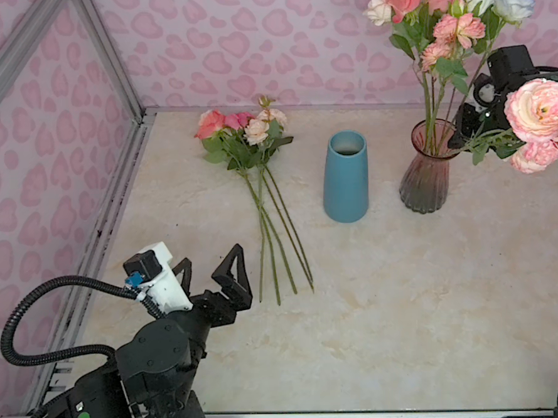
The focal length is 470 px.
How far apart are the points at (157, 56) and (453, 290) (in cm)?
86.5
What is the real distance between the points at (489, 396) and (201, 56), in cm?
94.3
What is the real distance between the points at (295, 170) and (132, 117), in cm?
48.9
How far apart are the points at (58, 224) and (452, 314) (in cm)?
80.2
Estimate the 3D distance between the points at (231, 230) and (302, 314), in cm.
24.1
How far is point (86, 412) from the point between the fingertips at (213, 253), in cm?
24.2
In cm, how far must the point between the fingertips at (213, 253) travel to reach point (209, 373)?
28.3
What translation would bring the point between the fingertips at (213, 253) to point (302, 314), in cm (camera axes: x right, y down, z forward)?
11.6, 16.1, 20.5
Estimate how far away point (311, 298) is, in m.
0.91
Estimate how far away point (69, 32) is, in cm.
99.0
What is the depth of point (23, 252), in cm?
84.7
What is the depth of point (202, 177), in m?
1.09
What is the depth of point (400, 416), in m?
0.78
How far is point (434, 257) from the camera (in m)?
0.96
